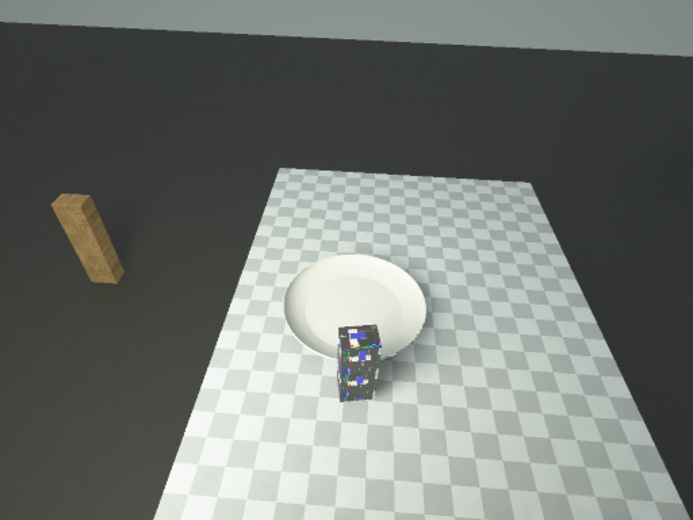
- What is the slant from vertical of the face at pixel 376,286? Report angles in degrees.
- 88 degrees
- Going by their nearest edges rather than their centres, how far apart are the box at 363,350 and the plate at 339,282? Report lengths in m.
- 0.010 m
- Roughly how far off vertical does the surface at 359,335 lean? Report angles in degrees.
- 90 degrees
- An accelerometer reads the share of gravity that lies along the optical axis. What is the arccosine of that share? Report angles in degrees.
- 48 degrees
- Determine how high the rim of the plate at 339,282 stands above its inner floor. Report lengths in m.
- 0.021 m
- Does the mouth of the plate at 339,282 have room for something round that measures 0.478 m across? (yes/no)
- No
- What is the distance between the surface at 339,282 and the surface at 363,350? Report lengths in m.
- 0.255 m
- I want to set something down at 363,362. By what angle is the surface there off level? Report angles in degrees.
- 90 degrees
